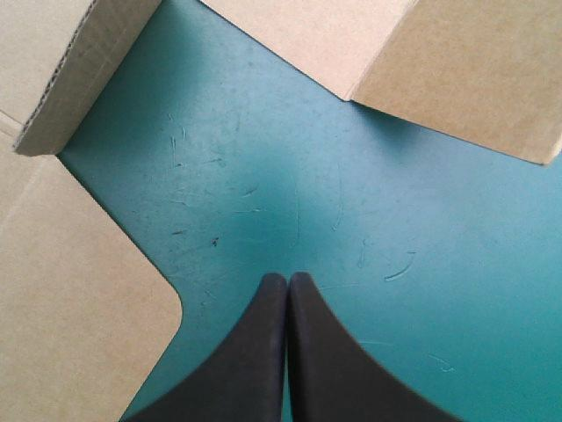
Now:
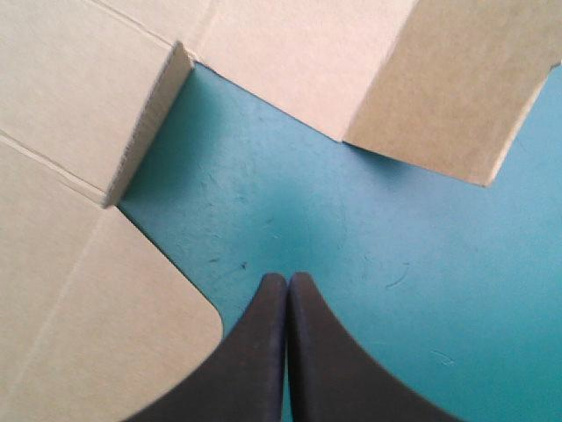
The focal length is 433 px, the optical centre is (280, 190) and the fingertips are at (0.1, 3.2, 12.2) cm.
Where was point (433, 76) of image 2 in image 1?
[476, 23]
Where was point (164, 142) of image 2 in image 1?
[127, 83]
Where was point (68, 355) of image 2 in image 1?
out of view
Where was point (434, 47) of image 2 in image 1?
out of view
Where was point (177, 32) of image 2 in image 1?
out of view
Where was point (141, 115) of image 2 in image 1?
[79, 24]
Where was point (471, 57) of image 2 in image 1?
[531, 1]
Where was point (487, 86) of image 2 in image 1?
[553, 37]
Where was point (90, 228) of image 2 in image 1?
[22, 181]
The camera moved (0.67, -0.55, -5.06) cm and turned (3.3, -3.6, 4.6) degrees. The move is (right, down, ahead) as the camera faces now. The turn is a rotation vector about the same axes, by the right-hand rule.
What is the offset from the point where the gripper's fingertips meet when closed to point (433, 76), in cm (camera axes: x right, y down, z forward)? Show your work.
In image 1: (476, 23)
Lens distortion: small
With the camera's turn undone = (476, 23) rotated by (-3.3, 3.6, -4.6) degrees = (492, 30)
Disparity in x = 492 − 433 = 59 px
Pixels from centre = 492 − 280 = 212 px
Depth = (focal length × move right − pixels from centre × move ahead) ÷ disparity = (433 × 0.67 − 212 × (-5.06)) ÷ 59 = (290.11 − (-1072.72)) ÷ 59 = 1362.83 ÷ 59 = 23.1 cm
Right of the camera = (x − centre x) × depth ÷ focal length = (433 − 280) × 23.1 ÷ 433 = 8.2 cm
Down from the camera = (y − centre y) × depth ÷ focal length = (76 − 190) × 23.1 ÷ 433 = -6.1 cm
From the fingertips = (right, down, depth) − fingertips = (8.2, -6.1, 23.1) − (0.1, 3.2, 12.2) = (8.1, -9.3, 10.9) cm
Between the fingers? no
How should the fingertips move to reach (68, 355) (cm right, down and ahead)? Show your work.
In image 1: out of view, so can't triangulate
Depth ≈ 27.0 cm
Right of the camera ≈ -13.0 cm
Down from the camera ≈ 10.2 cm
From the fingertips = (right, down, depth) − fingertips = (-13.0, 10.2, 27.0) − (0.1, 3.2, 12.2) = (-13.1, 7.0, 14.8) cm
Between the fingers? no
